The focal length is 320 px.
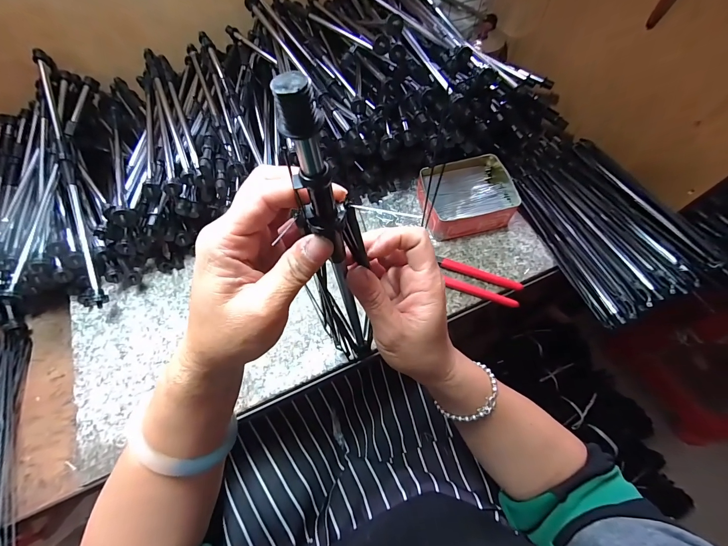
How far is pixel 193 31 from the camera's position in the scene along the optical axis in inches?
21.25

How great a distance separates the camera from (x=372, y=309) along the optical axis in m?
0.22

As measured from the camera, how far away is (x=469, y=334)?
102.9cm

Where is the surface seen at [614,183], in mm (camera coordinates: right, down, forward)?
(363, -129, 465)

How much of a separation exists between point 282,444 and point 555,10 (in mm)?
809

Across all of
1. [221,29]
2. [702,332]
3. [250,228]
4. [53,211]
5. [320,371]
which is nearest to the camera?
[250,228]

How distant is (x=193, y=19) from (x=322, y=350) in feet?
1.90

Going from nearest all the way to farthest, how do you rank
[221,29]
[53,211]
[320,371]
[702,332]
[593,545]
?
1. [593,545]
2. [320,371]
3. [53,211]
4. [221,29]
5. [702,332]

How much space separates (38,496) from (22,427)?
0.09 metres

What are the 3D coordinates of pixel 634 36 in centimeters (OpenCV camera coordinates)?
(35.1, -30.7, 41.6)

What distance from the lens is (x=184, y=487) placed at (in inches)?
8.41

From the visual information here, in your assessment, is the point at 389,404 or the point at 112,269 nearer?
the point at 112,269

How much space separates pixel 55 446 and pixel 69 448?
18 millimetres

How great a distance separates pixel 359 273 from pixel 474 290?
0.26 metres

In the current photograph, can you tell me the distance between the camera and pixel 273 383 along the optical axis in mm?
388

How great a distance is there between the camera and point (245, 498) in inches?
18.05

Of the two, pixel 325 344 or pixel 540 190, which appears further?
pixel 540 190

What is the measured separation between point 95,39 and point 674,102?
845mm

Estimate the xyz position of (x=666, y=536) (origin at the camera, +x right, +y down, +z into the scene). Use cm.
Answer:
(20.5, 17.8, 21.7)

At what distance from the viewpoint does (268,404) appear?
1.243ft

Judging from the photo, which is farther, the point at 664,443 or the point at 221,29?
the point at 664,443

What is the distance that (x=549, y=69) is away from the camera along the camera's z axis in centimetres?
55.1

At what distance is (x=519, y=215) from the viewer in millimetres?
478
